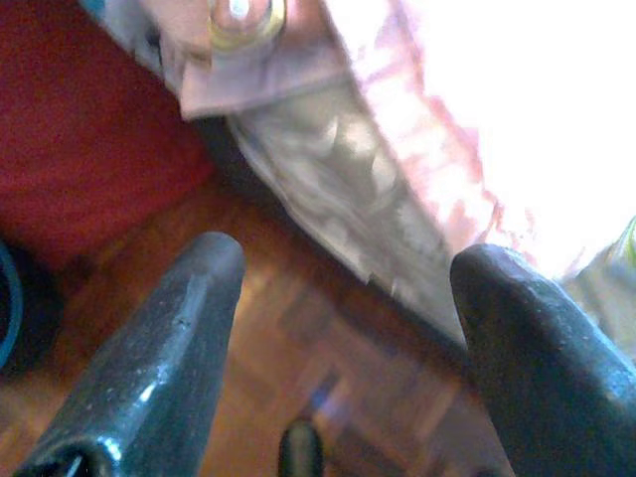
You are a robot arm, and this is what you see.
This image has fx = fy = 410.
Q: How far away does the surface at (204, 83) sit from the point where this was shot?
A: About 0.346 m.
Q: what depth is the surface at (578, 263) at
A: About 0.314 m.
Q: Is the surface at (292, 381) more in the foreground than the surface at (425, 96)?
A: No.
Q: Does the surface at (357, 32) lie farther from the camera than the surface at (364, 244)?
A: No.
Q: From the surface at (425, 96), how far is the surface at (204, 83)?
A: About 0.189 m.
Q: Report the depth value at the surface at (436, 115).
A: About 0.326 m.
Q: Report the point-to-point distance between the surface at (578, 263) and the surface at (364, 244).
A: About 0.239 m.
